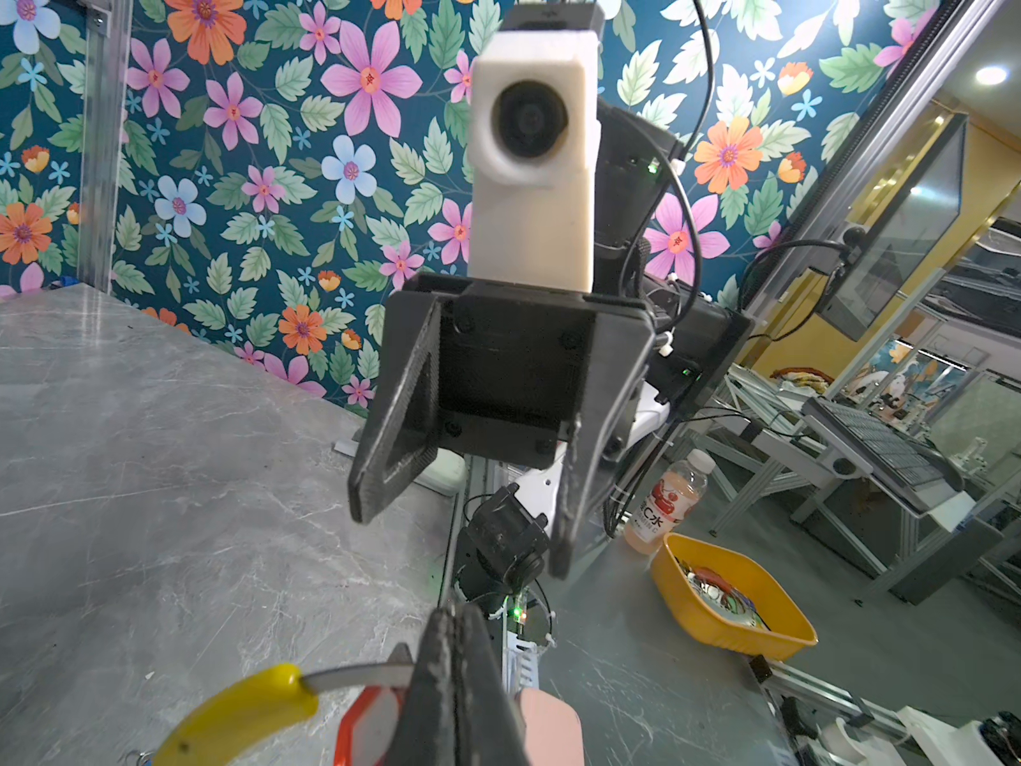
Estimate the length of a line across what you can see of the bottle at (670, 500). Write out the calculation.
Real span ≈ 19.7 cm
Edge pixels: (632, 546), (708, 455)
Span in pixels = √((708 − 632)² + (546 − 455)²) = 119 px
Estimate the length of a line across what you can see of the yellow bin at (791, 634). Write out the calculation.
Real span ≈ 26.2 cm
Edge pixels: (653, 575), (814, 629)
Span in pixels = √((814 − 653)² + (629 − 575)²) = 170 px
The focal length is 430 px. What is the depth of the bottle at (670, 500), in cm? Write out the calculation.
Depth = focal length × real span / span in pixels = 430 × 19.7 / 119 = 71.2 cm
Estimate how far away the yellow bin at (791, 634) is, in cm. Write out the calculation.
Depth = focal length × real span / span in pixels = 430 × 26.2 / 170 = 66.3 cm
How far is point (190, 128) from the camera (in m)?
0.667
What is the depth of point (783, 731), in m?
0.582
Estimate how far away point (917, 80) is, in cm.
52.6
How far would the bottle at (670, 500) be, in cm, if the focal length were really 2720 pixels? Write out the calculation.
Depth = focal length × real span / span in pixels = 2720 × 19.7 / 119 = 450.3 cm
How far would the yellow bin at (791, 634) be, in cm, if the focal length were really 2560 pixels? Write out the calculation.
Depth = focal length × real span / span in pixels = 2560 × 26.2 / 170 = 394.5 cm
